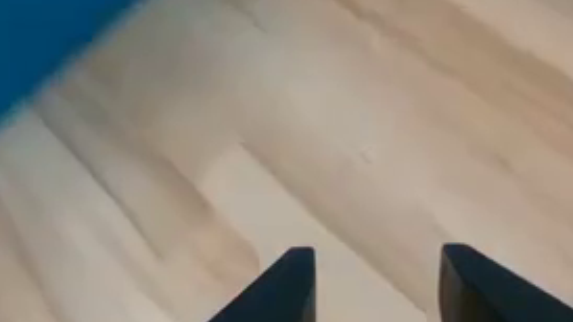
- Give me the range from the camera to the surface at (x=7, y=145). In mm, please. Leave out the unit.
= 281
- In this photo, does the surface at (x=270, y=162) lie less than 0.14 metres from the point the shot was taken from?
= No.
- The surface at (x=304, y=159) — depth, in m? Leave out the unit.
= 0.242
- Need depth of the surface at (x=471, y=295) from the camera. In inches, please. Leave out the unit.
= 3.4
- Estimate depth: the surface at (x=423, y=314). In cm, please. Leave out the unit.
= 21.1
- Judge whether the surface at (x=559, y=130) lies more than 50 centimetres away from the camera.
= No.
